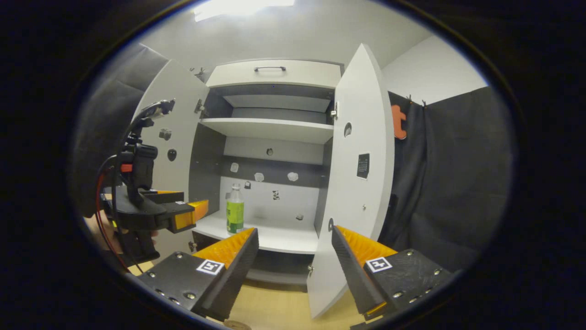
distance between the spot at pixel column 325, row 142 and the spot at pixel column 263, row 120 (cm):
30.4
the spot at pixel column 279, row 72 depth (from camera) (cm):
43.4
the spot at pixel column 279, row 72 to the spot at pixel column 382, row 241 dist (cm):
131.5
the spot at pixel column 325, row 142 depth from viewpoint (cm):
62.7
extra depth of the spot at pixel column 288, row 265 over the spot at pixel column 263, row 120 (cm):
17.6
